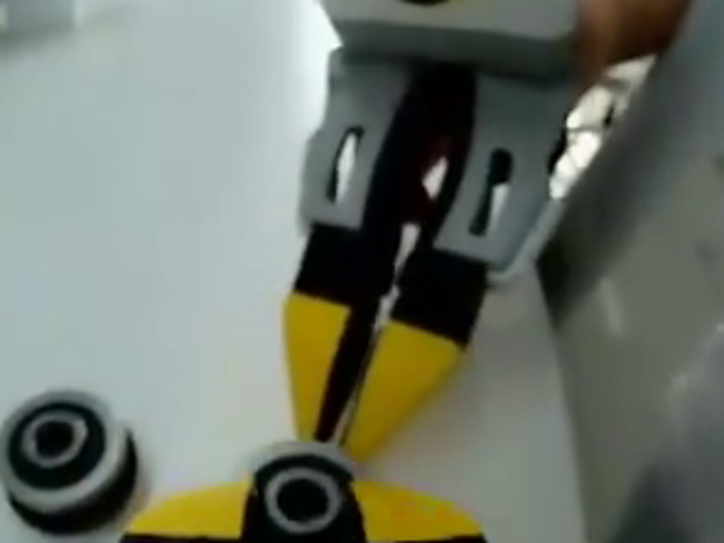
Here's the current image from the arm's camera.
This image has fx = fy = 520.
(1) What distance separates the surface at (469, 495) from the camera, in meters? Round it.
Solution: About 0.15 m.
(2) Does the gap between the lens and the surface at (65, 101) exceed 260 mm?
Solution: yes
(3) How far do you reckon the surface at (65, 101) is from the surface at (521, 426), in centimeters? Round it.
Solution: About 41 cm.
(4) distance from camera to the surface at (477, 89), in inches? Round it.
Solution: Looks like 6 in.
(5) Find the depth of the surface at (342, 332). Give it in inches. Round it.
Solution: I'd estimate 6 in.
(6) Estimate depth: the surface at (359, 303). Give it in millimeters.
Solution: Estimated at 150 mm.
